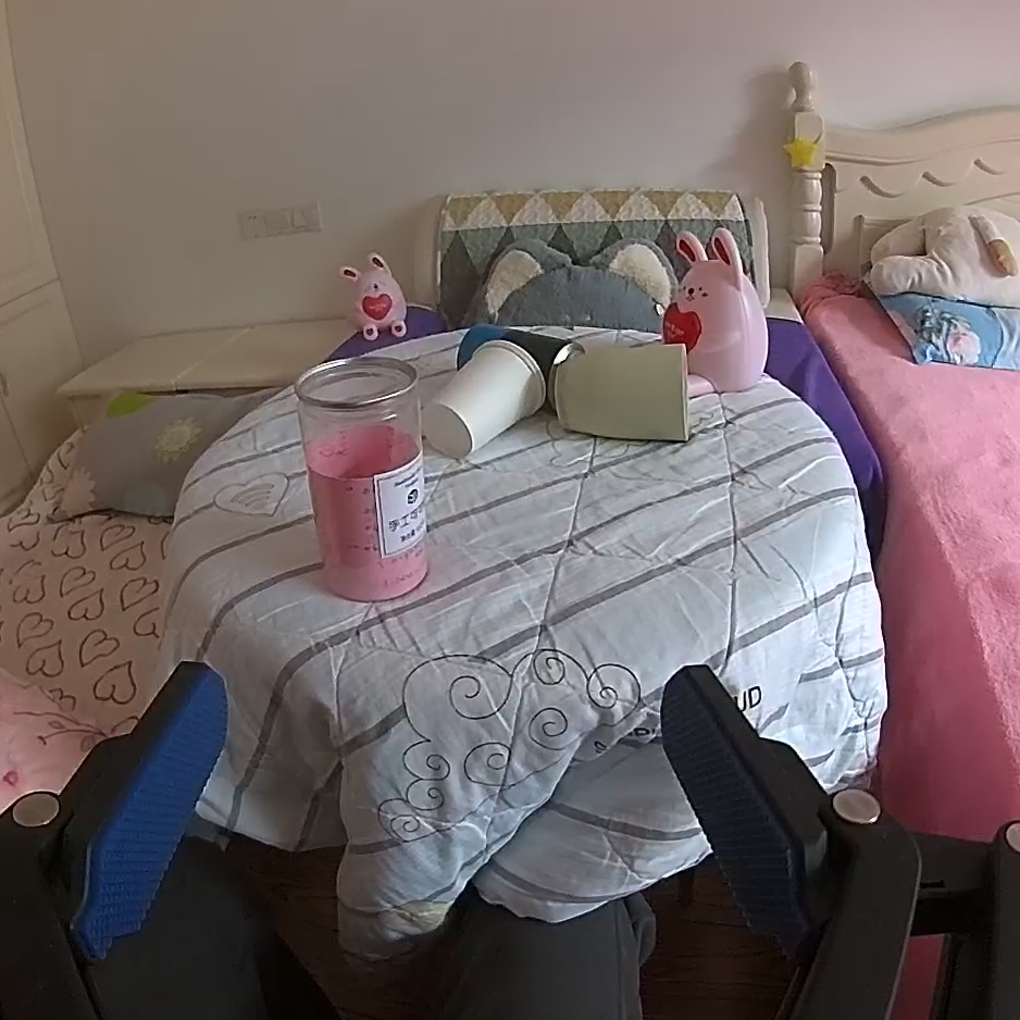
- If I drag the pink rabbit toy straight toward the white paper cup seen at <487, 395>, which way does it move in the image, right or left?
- left
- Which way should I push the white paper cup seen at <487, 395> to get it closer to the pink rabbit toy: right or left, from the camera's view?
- right
